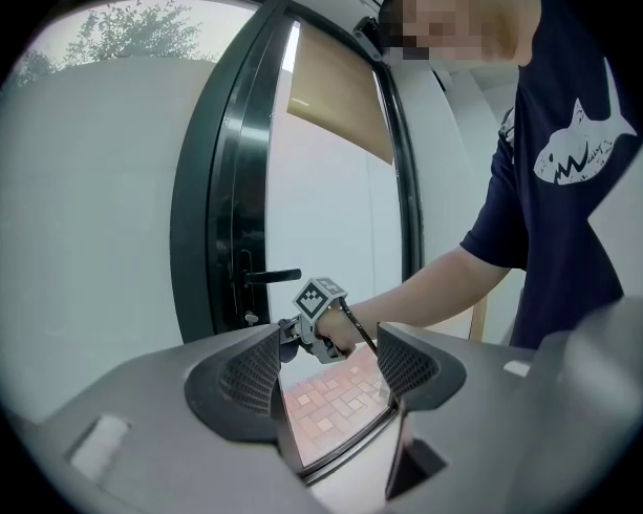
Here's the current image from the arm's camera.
Query: how far is the spot at pixel (x=212, y=268) from the door handle at pixel (x=272, y=275) in real life
Report lengths in cm. No need to be exact. Tell me briefly.
Result: Just about 12 centimeters.
Query: Work out how far the spot at pixel (x=276, y=312) is from the camera's viewpoint. Report lengths in cm. No need to be exact. Answer in a sentence.
Result: I'd say 38 centimeters.
